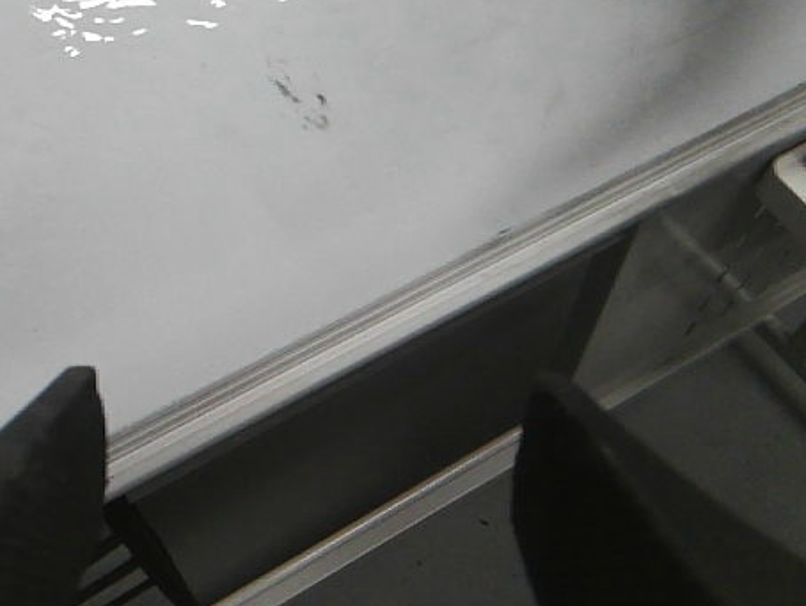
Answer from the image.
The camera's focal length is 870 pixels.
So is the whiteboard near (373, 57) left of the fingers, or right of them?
right
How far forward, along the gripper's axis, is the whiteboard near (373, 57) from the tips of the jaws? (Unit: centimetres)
19.1 cm
